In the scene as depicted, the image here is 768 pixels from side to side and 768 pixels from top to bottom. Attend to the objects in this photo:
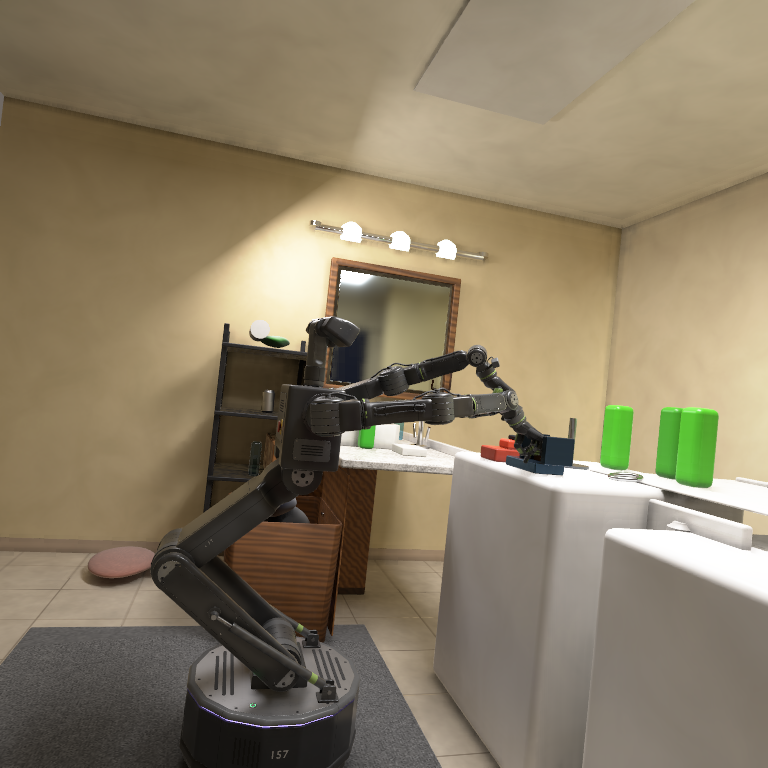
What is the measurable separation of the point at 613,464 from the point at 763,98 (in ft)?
5.96

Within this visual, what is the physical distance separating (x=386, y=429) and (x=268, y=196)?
1.81 metres

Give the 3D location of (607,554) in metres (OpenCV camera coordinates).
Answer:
(0.594, 0.453, 1.466)

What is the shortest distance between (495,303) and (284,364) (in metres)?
1.61

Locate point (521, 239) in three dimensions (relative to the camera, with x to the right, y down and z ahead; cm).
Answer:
(102.8, -108.0, 412.7)

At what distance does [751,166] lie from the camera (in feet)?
10.26

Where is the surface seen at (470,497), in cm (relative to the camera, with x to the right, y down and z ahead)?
(33.6, 44.0, 214.1)

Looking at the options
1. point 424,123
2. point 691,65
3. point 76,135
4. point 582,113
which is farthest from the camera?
point 76,135

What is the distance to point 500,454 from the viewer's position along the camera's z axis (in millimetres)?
2031

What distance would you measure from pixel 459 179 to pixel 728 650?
3.26 meters

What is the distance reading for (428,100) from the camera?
279.5 centimetres

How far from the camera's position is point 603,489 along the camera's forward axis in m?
1.66

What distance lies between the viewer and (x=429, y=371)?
6.081 ft

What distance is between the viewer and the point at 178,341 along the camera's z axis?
3491mm

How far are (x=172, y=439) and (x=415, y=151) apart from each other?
2.35m

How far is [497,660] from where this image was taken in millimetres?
1815

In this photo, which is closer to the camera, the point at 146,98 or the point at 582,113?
the point at 582,113

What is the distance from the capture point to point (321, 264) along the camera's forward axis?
3729mm

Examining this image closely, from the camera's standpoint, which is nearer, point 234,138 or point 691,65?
point 691,65

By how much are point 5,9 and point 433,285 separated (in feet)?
8.76

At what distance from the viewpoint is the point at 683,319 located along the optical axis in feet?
12.00

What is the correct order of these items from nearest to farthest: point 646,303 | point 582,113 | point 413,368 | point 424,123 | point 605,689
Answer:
point 605,689 < point 413,368 < point 582,113 < point 424,123 < point 646,303

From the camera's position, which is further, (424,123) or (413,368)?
(424,123)
